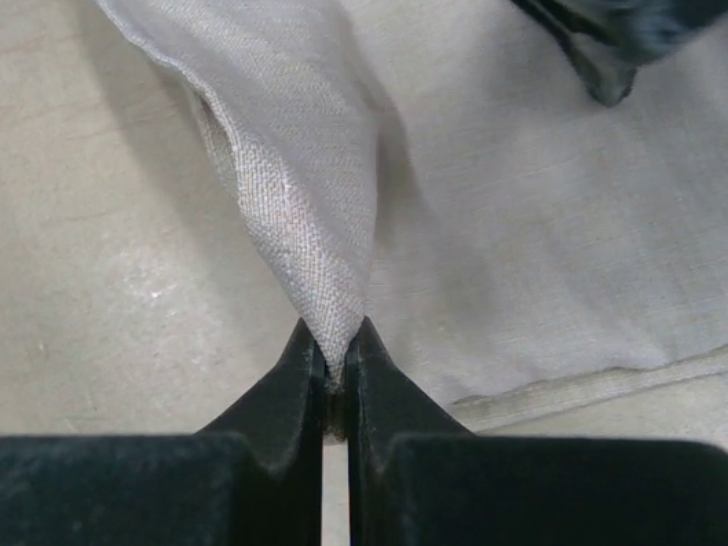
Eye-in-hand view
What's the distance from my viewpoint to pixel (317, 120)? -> 0.167 metres
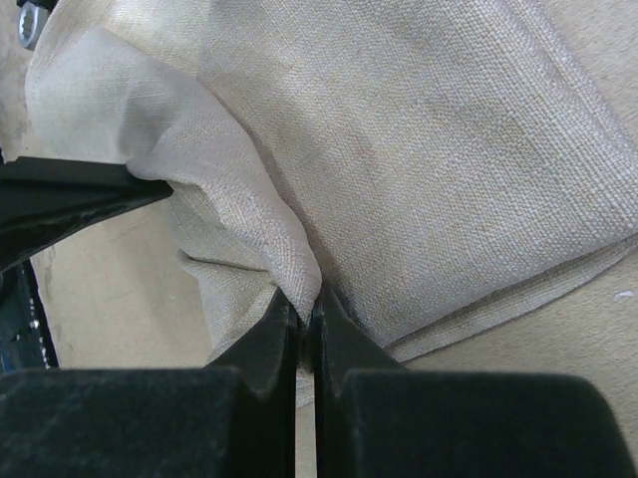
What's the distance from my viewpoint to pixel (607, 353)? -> 0.104 metres
